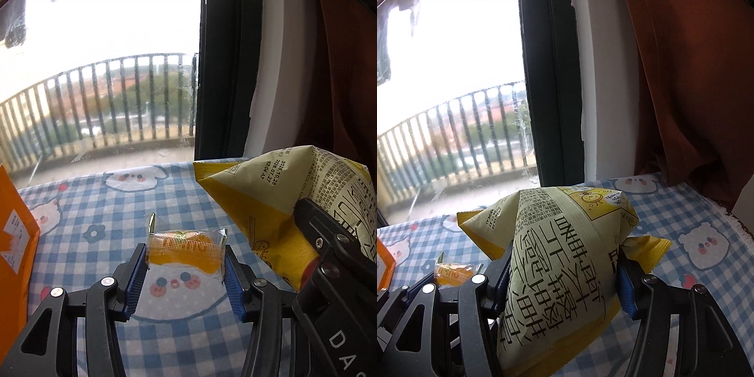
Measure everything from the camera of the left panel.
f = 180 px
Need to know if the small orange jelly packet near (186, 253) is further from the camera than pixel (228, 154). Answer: No
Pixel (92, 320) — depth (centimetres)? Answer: 4.3 cm
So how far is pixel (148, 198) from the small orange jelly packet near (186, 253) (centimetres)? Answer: 15.6 cm
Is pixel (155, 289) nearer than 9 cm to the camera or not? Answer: No
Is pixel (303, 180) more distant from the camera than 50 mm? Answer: Yes
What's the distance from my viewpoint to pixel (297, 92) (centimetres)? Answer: 29.6 cm
